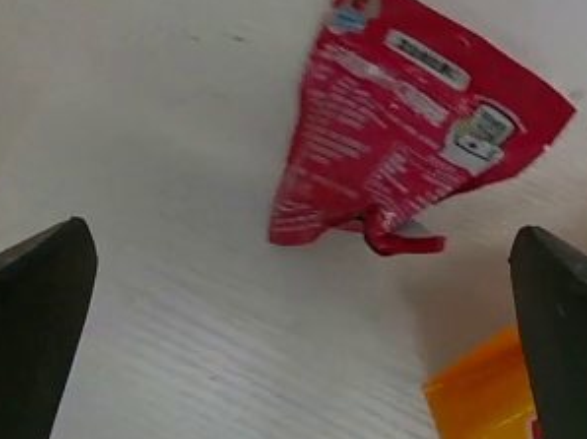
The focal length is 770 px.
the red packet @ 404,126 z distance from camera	0.258 m
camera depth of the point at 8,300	0.116 m
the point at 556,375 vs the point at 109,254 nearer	the point at 556,375
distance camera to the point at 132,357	0.295 m
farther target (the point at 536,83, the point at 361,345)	the point at 361,345
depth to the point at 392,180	0.252 m
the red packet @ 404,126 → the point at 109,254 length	0.118 m
